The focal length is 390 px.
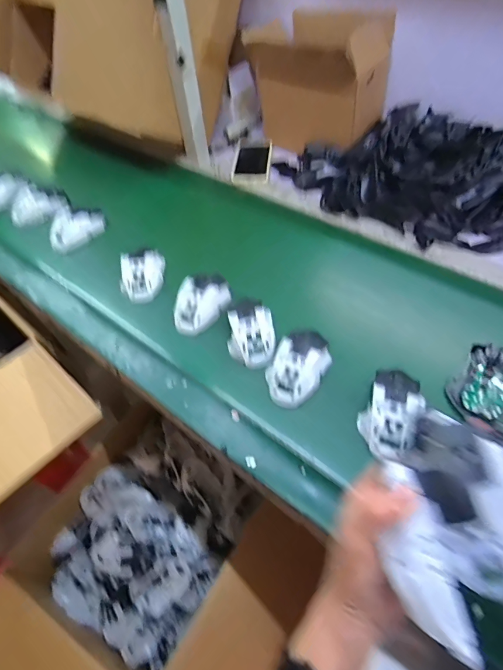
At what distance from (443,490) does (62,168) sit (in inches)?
40.79

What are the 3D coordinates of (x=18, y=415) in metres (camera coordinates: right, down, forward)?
(-0.371, 0.128, 0.615)

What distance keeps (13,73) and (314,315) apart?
3.380 feet

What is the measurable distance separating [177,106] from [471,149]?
57.4cm

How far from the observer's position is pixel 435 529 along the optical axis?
0.25 metres

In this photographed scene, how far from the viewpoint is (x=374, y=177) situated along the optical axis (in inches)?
27.79

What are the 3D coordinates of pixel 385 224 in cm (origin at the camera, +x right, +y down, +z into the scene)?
(24.0, -19.9, 69.2)

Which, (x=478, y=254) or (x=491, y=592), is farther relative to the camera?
(x=478, y=254)

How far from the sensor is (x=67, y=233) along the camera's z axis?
72.1 centimetres

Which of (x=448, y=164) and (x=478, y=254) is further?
(x=448, y=164)

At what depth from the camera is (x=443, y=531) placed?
250 millimetres

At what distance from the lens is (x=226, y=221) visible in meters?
0.79

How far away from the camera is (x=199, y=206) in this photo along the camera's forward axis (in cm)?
82.2

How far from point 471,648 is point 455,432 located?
0.395 ft

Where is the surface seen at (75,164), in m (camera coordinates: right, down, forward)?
(-0.432, -0.417, 0.945)

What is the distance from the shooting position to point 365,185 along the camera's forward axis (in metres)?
0.72

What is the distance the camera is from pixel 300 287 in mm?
721

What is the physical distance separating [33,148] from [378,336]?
128.6 centimetres

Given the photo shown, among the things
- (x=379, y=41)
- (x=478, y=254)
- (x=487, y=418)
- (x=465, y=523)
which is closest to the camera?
(x=465, y=523)

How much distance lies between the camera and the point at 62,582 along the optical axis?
76.7 centimetres

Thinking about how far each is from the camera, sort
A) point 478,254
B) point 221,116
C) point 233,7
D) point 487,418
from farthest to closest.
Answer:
point 221,116, point 233,7, point 478,254, point 487,418

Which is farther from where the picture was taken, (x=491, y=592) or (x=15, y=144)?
(x=15, y=144)

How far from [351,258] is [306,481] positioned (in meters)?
0.39
